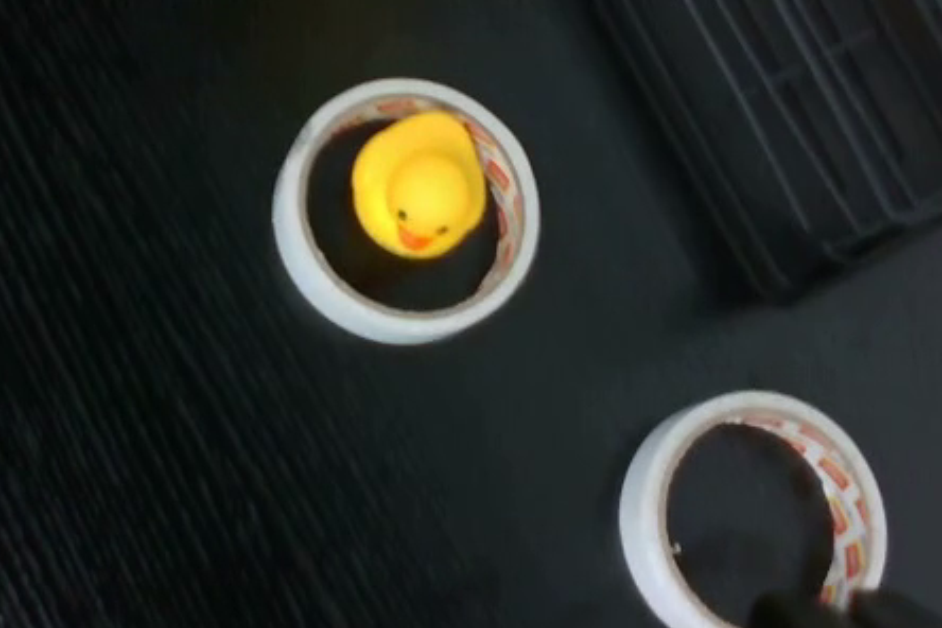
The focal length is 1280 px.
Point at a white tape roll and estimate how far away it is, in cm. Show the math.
Location: (399, 96)
Opposite edges: (274, 211), (537, 211)
Size in pixels = 537 − 274 = 263 px
True size ≈ 9.6 cm
Distance = focal length × true size ÷ size in pixels = 1280 × 9.6 ÷ 263 = 46.7 cm
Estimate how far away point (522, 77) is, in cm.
49.8
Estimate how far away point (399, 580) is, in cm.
45.0
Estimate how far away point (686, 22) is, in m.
0.497
